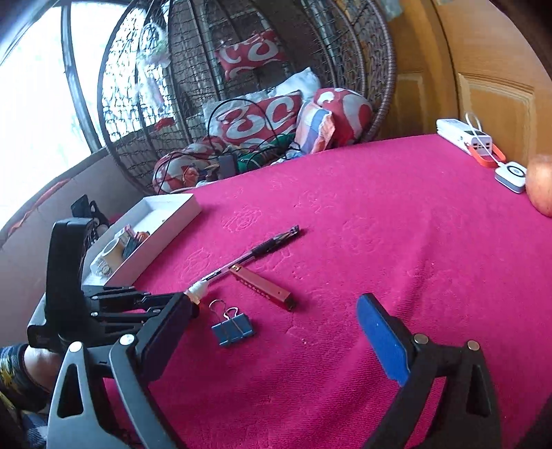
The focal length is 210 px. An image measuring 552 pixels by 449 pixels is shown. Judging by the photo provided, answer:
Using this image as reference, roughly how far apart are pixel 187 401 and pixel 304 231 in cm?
22.0

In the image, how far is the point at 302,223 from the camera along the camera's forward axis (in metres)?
0.27

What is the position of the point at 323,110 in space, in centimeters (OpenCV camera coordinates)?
(11.6, -28.8, 42.8)

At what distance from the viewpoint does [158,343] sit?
0.07m

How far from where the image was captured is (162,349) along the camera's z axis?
0.08 meters

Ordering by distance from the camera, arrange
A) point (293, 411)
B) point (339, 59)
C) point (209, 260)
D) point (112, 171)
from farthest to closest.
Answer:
point (112, 171), point (339, 59), point (209, 260), point (293, 411)

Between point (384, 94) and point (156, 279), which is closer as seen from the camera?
point (156, 279)

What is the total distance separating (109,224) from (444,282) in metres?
0.72

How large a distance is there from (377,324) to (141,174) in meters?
0.78

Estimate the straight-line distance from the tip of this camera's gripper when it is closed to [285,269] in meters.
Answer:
0.09

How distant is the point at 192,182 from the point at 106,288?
44.6 cm

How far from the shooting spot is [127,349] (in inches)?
2.41

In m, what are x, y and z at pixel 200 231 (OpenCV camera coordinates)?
(-0.123, -0.003, 0.342)

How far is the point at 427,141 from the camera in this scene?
34.1 centimetres

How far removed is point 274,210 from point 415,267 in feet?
0.69

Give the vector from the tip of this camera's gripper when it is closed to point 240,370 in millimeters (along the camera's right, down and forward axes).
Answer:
(-27, 73, 14)

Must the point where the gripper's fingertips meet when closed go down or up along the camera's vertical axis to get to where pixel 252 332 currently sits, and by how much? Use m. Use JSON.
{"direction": "down", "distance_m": 0.046}

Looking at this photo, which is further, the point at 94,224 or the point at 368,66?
the point at 368,66

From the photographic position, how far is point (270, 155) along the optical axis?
0.65 m

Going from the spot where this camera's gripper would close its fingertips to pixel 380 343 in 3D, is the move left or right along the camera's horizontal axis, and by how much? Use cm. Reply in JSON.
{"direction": "right", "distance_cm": 4.8}

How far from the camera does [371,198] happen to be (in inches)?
10.21

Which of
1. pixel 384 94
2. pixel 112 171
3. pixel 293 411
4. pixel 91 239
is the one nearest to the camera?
pixel 293 411

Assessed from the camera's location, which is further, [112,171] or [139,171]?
[112,171]

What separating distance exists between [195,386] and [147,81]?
2.848 feet

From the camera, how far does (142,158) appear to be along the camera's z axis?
66.1 centimetres

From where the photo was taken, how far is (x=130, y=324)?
13.3 cm

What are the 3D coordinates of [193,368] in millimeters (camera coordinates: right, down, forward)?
(-72, 121, 153)
